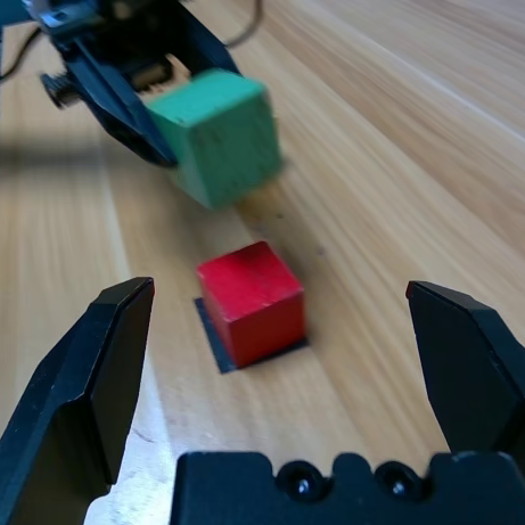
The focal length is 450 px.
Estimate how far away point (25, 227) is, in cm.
32.4
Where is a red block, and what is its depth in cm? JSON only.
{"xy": [252, 298], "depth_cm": 20.7}
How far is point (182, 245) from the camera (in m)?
0.29
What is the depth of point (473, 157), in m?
0.33
